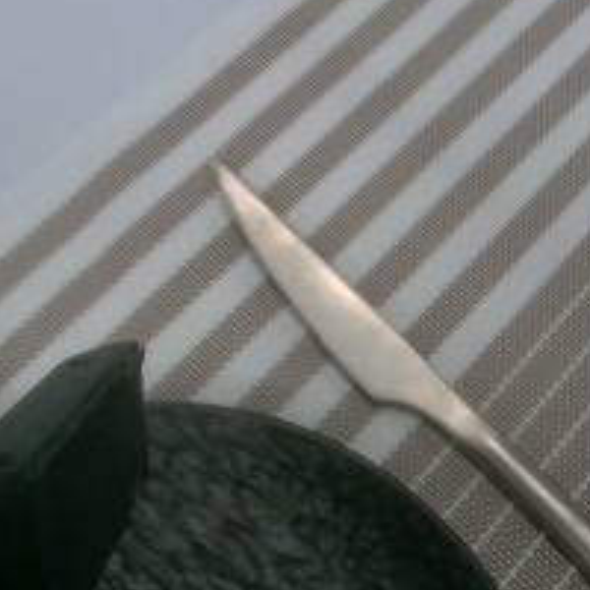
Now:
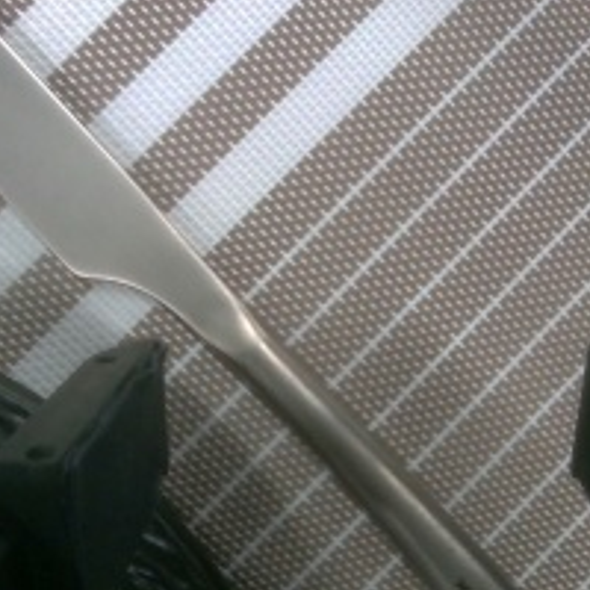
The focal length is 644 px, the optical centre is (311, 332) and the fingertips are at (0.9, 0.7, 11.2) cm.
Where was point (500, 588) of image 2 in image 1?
out of view
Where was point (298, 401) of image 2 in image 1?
[518, 479]
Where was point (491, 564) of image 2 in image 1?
out of view
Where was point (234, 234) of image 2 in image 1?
[466, 374]
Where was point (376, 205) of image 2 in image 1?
[552, 353]
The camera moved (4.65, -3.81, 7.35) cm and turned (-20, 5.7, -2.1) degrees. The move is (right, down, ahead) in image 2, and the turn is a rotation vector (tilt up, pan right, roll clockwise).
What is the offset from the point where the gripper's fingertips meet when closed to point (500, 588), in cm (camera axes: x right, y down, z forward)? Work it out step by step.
In image 1: out of view, so can't triangulate
Estimated depth ≈ 13.8 cm
Right of the camera = (x - centre x) × depth / focal length = (500 - 311) × 13.8 / 644 = 4.1 cm
Down from the camera = (y - centre y) × depth / focal length = (588 - 332) × 13.8 / 644 = 5.5 cm
Offset = (right, down, depth) - fingertips = (4.1, 5.5, 13.8) - (0.9, 0.7, 11.2) = (3.2, 4.8, 2.6) cm
Would closing now pinch that exact spot? no
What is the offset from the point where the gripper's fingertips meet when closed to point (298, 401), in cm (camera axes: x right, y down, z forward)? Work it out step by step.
In image 1: (518, 479)
Lens distortion: small
With the camera's turn undone = (518, 479) rotated by (20, -5.7, 2.1) degrees = (444, 256)
Shift in x = 444 - 298 = 146 px
Pixels from centre = 444 - 311 = 133 px
Depth = (focal length × move right - pixels from centre × move ahead) / shift = (644 × 4.65 - 133 × 7.35) / 146 = (2994.6 - 977.55) / 146 = 2017.05 / 146 = 13.8 cm
Right of the camera = (x - centre x) × depth / focal length = (298 - 311) × 13.8 / 644 = -0.3 cm
Down from the camera = (y - centre y) × depth / focal length = (401 - 332) × 13.8 / 644 = 1.5 cm
Offset = (right, down, depth) - fingertips = (-0.3, 1.5, 13.8) - (0.9, 0.7, 11.2) = (-1.2, 0.8, 2.6) cm
Would closing now pinch that exact spot? no
